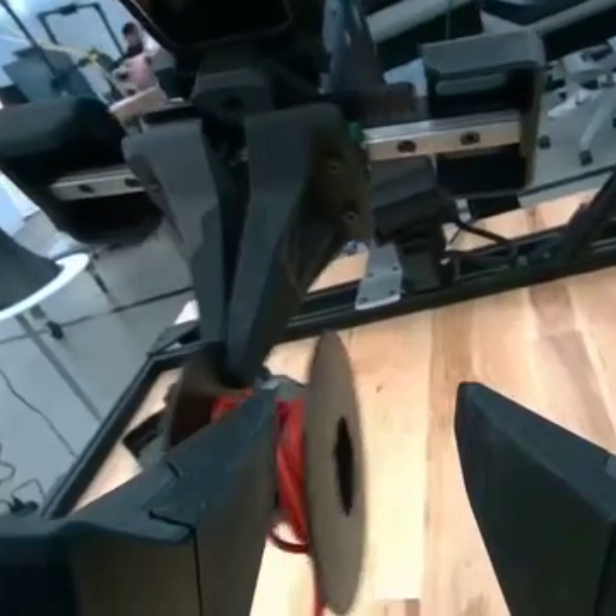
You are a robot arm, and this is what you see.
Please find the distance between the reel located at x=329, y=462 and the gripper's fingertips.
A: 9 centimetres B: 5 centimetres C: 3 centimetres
C
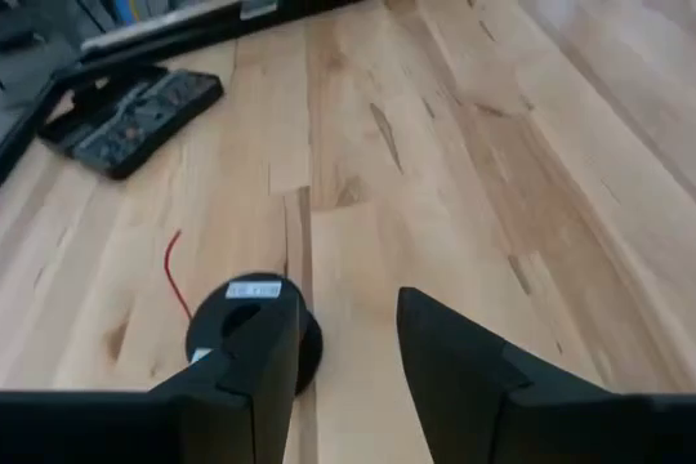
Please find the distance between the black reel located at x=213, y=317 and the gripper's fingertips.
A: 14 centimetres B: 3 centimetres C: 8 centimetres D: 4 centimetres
A
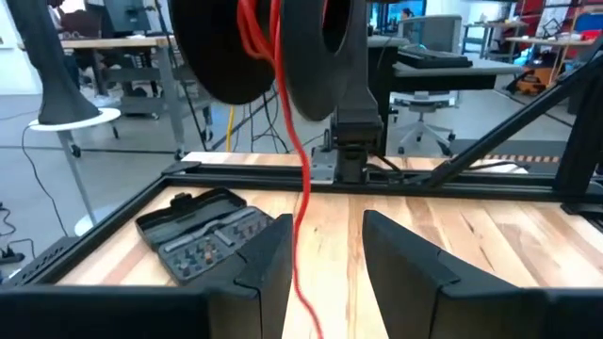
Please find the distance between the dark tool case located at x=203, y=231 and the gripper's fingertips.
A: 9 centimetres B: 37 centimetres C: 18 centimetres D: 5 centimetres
B
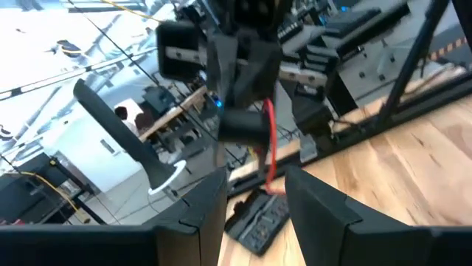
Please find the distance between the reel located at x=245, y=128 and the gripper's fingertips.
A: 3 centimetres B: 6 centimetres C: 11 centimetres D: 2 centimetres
B
